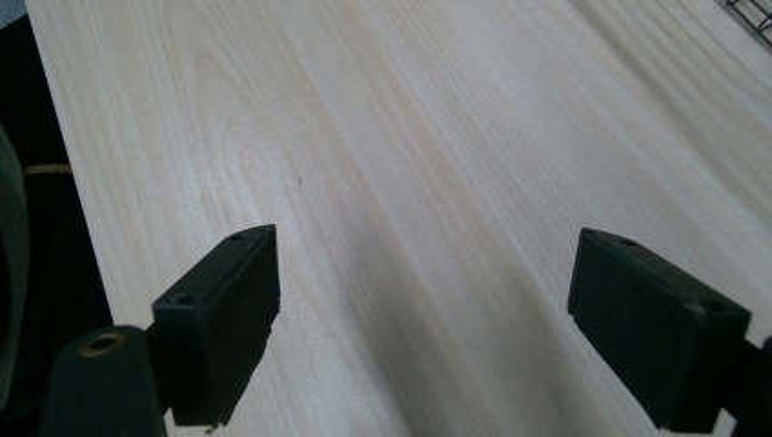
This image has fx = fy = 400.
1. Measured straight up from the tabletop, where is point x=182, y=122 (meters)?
around 0.00 metres
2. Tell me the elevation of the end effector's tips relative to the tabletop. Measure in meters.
around 0.02 metres
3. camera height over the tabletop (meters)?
around 0.13 metres
